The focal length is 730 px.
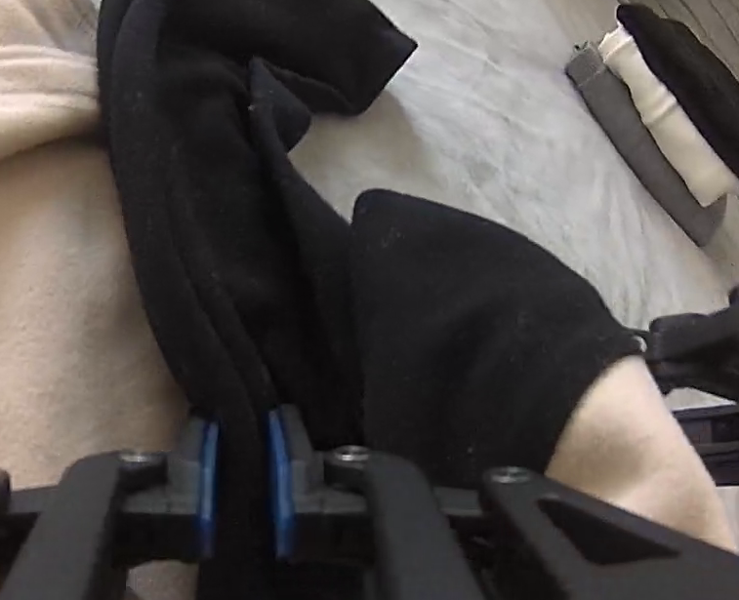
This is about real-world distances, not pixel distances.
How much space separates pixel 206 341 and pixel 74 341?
0.032 meters

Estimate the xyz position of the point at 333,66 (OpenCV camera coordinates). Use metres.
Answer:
(-0.013, -0.095, 0.290)

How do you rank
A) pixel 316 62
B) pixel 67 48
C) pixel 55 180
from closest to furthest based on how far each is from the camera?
1. pixel 55 180
2. pixel 67 48
3. pixel 316 62

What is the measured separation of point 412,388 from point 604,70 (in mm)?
499

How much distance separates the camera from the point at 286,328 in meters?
0.192

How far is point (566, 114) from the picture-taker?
0.546m

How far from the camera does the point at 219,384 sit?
160 mm

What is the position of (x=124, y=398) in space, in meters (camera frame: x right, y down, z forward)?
(-0.056, 0.024, 0.163)

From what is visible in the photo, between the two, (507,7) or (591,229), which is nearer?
(591,229)

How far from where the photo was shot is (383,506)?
3.55 inches

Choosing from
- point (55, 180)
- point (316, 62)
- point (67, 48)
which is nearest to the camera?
point (55, 180)

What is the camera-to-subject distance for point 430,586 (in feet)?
0.238

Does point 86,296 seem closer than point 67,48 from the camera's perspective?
Yes

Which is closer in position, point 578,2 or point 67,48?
point 67,48

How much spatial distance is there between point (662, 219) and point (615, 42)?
152 millimetres

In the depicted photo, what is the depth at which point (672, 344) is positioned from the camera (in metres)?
0.179

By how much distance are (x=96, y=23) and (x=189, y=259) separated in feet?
0.364

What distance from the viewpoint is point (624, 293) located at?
0.428 m

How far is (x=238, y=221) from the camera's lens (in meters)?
0.192

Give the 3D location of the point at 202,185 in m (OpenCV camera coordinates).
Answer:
(-0.044, -0.030, 0.190)

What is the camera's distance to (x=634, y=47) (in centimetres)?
56.4

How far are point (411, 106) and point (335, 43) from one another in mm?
87

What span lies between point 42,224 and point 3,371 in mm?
41
